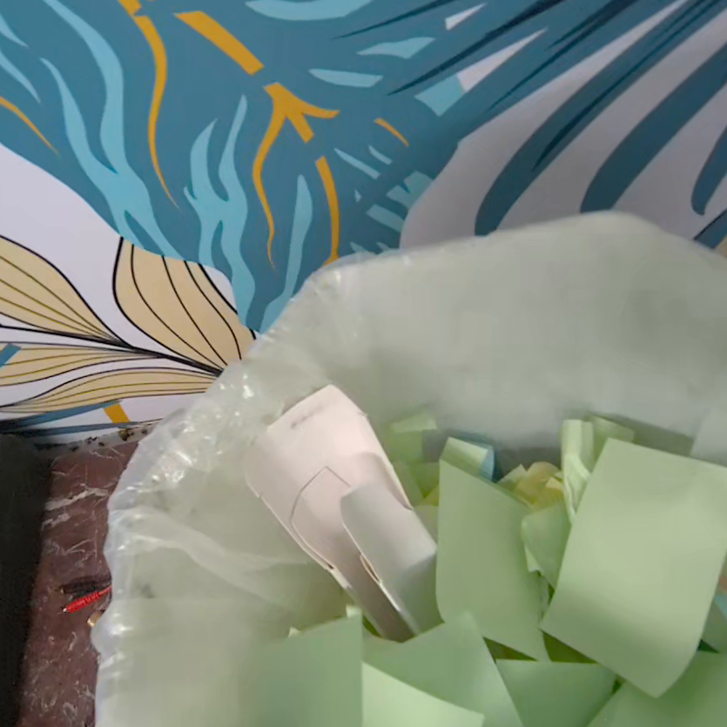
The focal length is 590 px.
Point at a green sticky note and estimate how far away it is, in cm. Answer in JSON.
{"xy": [658, 505], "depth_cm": 20.5}
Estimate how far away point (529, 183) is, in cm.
34.5
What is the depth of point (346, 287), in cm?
18.8
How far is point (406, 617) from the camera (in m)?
0.214
